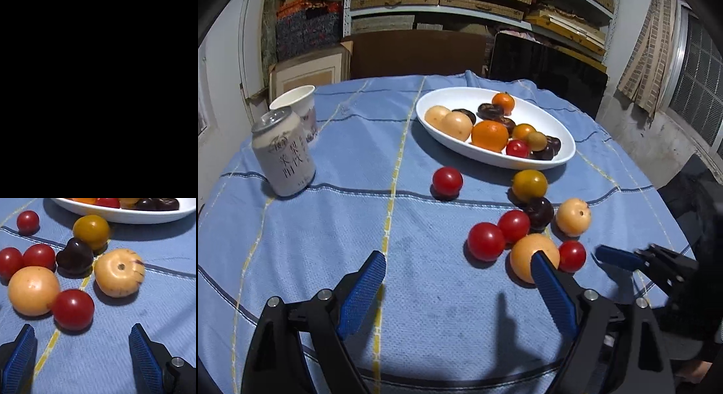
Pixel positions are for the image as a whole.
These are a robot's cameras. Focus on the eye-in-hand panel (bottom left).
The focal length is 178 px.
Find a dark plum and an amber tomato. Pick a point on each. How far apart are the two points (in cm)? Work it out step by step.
Dark plum: pixel (74, 257), depth ≈ 15.0 cm
Amber tomato: pixel (92, 231), depth ≈ 16.2 cm
Offset in the image plane ≈ 3.1 cm
Depth offset = 16.2 − 15.0 = 1.2 cm
Total distance = √(offset in the image plane² + depth offset²) = √(3.1² + 1.2²) = 3.3 cm
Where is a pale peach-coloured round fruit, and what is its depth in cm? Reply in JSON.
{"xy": [34, 291], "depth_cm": 12.8}
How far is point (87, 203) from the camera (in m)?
0.211
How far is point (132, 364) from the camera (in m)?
0.113
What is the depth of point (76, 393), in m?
0.104
